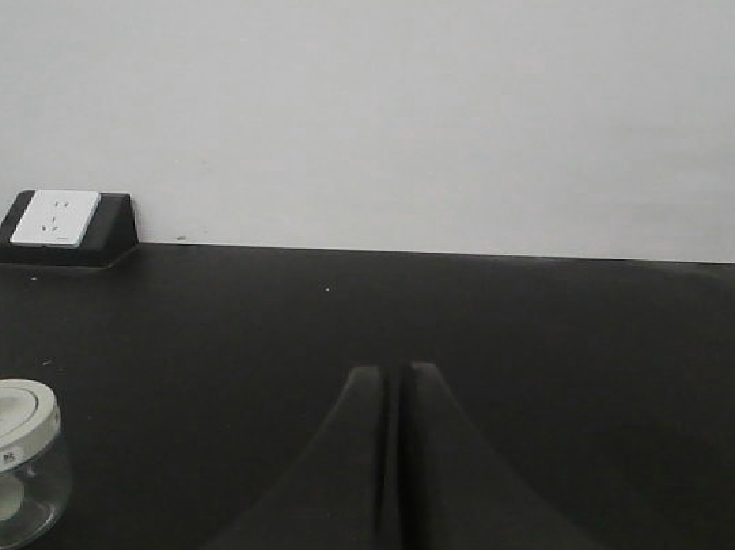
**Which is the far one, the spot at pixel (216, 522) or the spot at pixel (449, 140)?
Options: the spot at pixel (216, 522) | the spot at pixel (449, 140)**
the spot at pixel (449, 140)

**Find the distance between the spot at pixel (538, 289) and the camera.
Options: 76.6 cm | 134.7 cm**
76.6 cm

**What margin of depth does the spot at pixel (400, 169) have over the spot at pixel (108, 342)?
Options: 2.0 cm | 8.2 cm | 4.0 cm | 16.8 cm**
16.8 cm

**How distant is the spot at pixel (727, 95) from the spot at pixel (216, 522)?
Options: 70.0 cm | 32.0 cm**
70.0 cm

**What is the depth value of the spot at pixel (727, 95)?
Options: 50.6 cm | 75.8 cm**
75.8 cm

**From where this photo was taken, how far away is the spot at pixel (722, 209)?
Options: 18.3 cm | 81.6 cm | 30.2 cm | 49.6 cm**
81.6 cm

